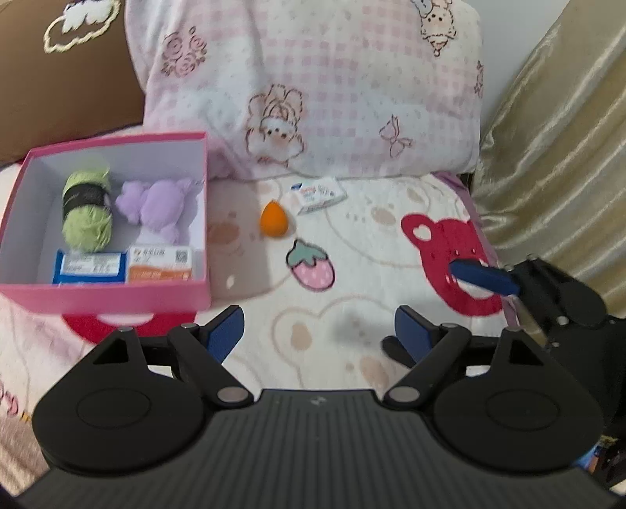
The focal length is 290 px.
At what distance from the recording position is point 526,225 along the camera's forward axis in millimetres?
694

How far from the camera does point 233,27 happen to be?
0.313m

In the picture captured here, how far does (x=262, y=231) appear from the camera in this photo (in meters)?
0.420

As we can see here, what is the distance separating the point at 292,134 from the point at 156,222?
23.8 cm

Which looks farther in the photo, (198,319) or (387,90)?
(387,90)

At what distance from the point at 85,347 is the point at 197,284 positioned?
0.198m

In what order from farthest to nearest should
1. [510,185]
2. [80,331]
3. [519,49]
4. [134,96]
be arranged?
[510,185] > [519,49] > [134,96] > [80,331]

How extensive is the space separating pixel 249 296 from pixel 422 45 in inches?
19.56

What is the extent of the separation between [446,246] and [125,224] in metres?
0.534

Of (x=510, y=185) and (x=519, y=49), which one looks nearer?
(x=519, y=49)

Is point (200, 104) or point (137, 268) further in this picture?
point (200, 104)

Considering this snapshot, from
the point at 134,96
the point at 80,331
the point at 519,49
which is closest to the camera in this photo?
the point at 80,331

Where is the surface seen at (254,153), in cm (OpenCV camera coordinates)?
(-9.3, -13.6, 42.3)

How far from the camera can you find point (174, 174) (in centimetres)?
38.6

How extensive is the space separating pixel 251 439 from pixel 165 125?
423mm

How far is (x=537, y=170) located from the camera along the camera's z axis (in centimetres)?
67.4

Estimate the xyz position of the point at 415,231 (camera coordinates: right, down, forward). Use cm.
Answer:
(17.7, -2.1, 50.1)

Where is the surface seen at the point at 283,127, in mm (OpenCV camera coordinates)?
(-49, -175, 417)

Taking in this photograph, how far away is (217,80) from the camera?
1.170 feet

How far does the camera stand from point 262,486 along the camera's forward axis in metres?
0.040

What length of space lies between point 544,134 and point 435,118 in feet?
1.517

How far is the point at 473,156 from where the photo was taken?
582 mm

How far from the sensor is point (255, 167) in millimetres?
445
